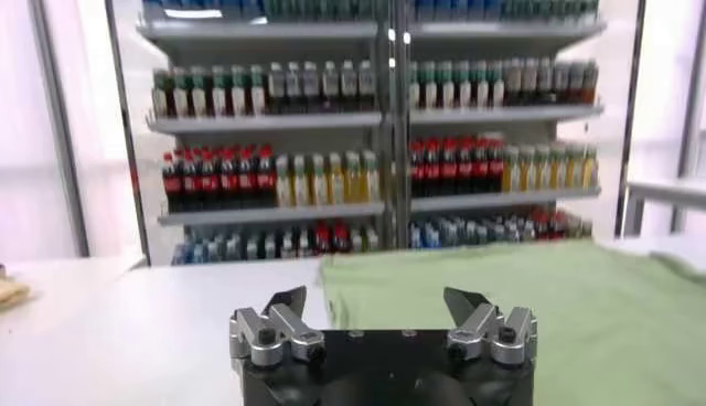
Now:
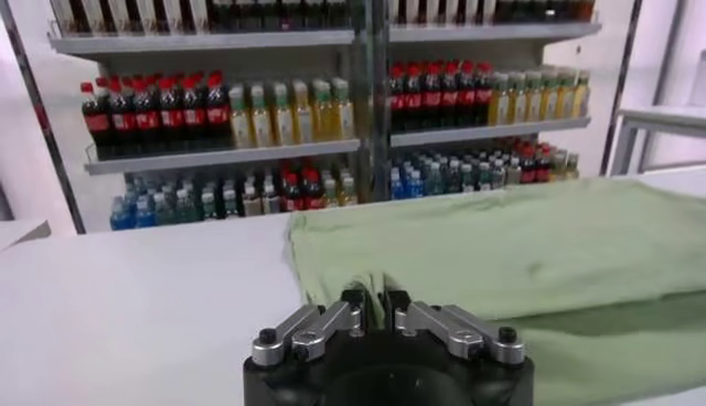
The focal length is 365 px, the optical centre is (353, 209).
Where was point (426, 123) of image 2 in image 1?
[444, 190]
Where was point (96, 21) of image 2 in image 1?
[182, 108]
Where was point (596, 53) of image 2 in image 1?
[602, 132]
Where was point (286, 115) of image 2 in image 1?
[322, 181]
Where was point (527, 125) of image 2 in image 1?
[539, 193]
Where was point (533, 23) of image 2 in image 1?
[538, 107]
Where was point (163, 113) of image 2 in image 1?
[223, 177]
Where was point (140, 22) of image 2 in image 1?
[213, 109]
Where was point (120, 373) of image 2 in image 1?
[205, 336]
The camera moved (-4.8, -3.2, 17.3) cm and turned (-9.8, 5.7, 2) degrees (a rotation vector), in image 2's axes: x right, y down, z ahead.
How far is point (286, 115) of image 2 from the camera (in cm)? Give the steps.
Match in image 1: (322, 181)
Lens distortion: small
With the camera's turn undone = (322, 181) rotated by (9.8, -5.7, -2) degrees = (281, 118)
Parallax in x = 281 − 286 = -5 px, too small to triangulate
Depth ≈ 124.3 cm
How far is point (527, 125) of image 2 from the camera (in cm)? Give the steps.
Match in image 1: (539, 193)
Lens distortion: small
With the camera's turn undone = (539, 193) rotated by (9.8, -5.7, -2) degrees = (497, 126)
Parallax in x = 497 − 527 = -30 px
Pixels from centre = 497 − 353 = 144 px
Depth = (focal length × move right − pixels from centre × move ahead) / parallax = (365 × (-4.8) − 144 × 17.3) / (-30) = (-1752 − 2491.2) / (-30) = -4243.2 / (-30) = 141.4 cm
